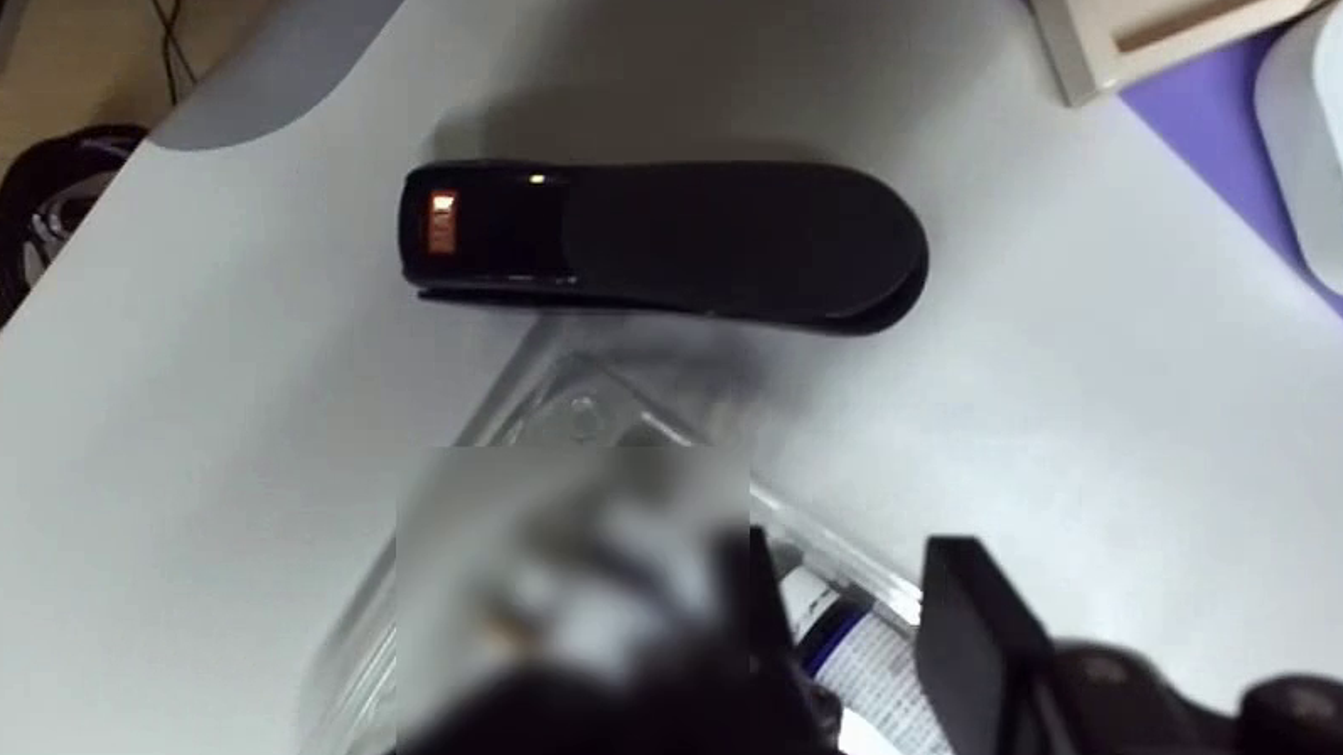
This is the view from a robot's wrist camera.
What width must the gripper clear to close on the whole stapler at x=666, y=243?
Options: 2.3 cm | 1.0 cm | 3.6 cm | 1.5 cm
3.6 cm

Tell me the distance between the camera and the whole stapler at x=666, y=243.
Options: 17.4 cm | 29.5 cm | 10.2 cm | 6.0 cm
29.5 cm

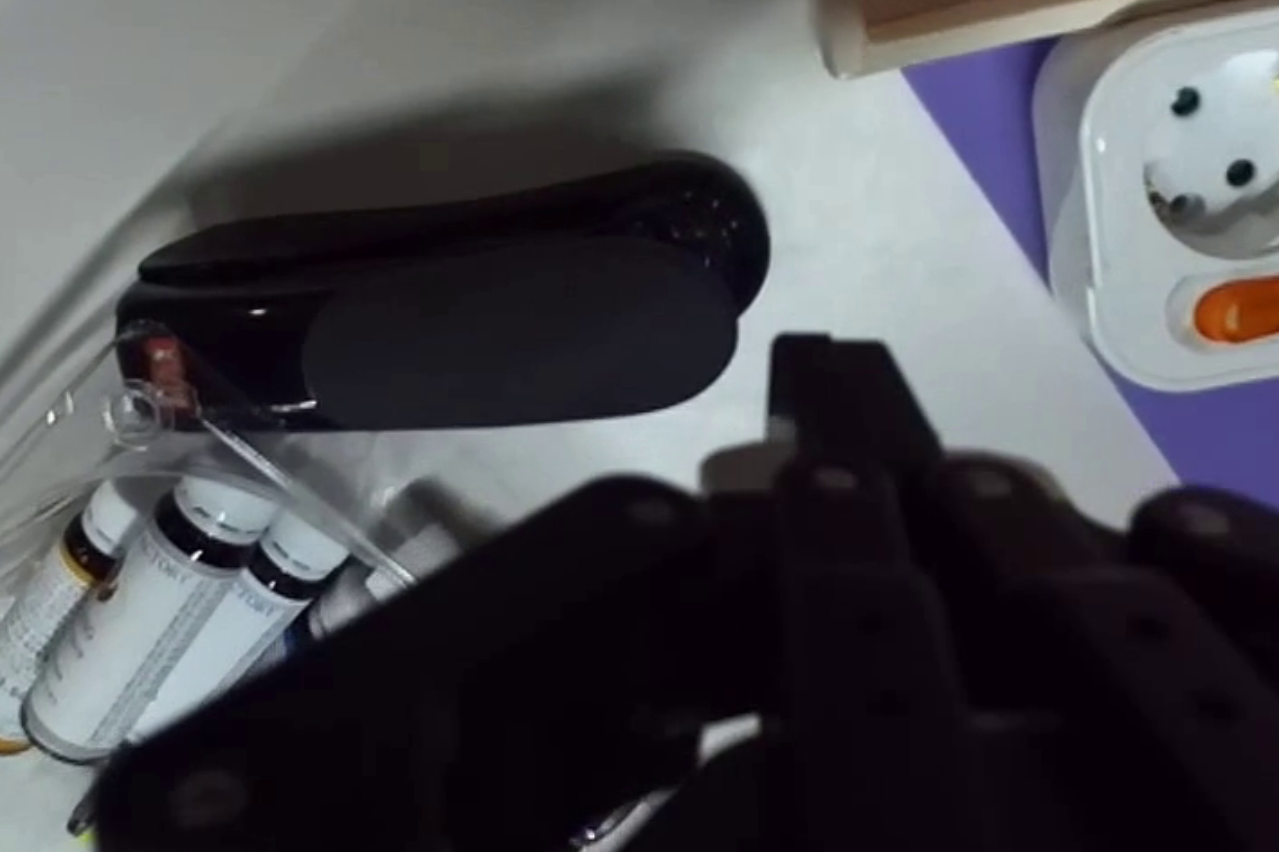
Tell me the distance between the camera and the stapler at x=451, y=317.
Options: 24.3 cm | 11.4 cm
24.3 cm

